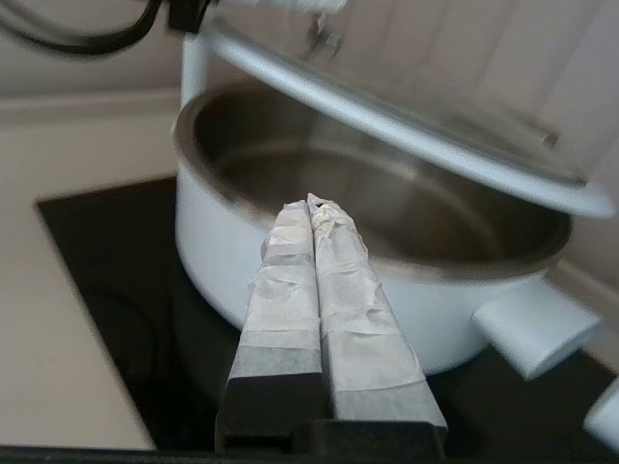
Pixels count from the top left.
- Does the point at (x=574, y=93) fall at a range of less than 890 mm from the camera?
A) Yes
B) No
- A) Yes
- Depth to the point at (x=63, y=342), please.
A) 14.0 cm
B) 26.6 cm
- B) 26.6 cm
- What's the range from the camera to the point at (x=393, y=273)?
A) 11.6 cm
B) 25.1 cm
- B) 25.1 cm
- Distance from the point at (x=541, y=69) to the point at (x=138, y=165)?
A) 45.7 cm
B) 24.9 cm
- A) 45.7 cm
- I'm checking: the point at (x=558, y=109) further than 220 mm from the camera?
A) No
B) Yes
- B) Yes
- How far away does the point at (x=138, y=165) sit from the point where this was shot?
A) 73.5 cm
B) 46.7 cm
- B) 46.7 cm
